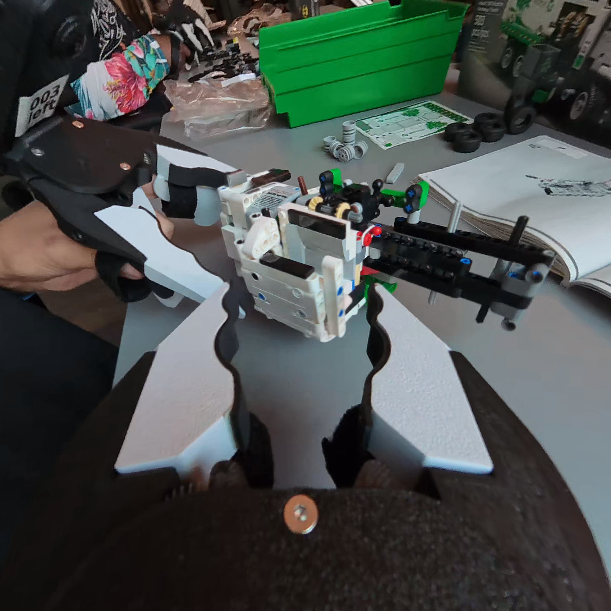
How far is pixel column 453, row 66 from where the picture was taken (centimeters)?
57.9 cm

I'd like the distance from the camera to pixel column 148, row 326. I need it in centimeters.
24.4 cm

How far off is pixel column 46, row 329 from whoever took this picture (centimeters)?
21.5 cm

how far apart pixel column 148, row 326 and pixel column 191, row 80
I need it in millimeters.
893 mm

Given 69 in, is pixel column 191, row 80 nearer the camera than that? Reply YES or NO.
YES

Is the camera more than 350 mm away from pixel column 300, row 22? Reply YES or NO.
YES

